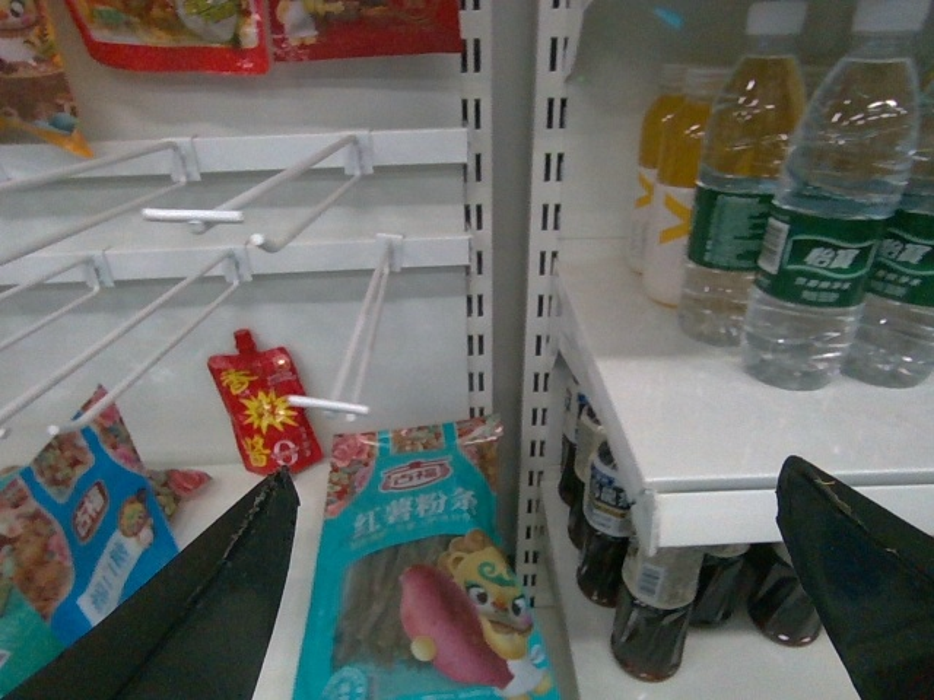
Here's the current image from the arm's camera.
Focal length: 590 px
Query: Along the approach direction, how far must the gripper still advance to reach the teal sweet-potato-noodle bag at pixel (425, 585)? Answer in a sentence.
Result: Only counting the approach direction, the teal sweet-potato-noodle bag at pixel (425, 585) is forward of the fingertip plane by 25.1 cm.
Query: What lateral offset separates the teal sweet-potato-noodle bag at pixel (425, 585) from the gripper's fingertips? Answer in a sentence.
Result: To be in line with the teal sweet-potato-noodle bag at pixel (425, 585), the fingertips should slide 5.1 cm to the left.
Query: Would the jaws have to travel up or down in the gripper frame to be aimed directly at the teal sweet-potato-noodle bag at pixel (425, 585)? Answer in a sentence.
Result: To aim directly at the teal sweet-potato-noodle bag at pixel (425, 585), the end effector must shift, in its own frame, down.
